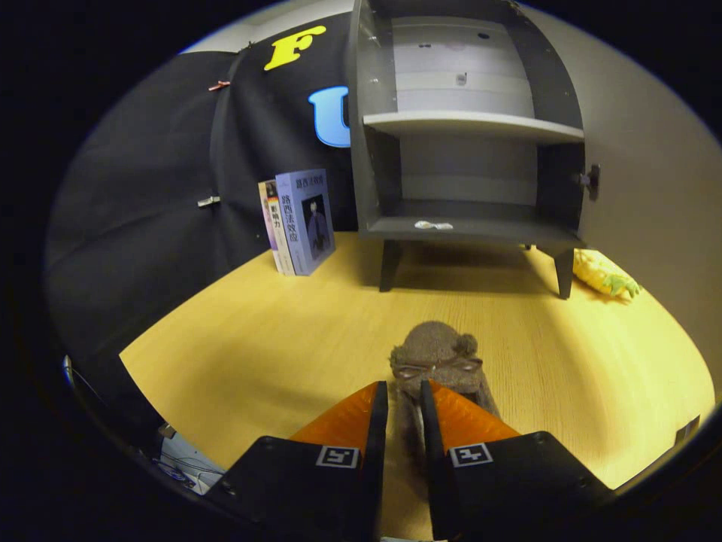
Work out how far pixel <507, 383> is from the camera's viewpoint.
20.1 centimetres
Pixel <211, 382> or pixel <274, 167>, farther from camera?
pixel <274, 167>
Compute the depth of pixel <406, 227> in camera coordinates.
34.5 centimetres
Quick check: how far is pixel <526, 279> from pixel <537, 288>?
3.6 centimetres
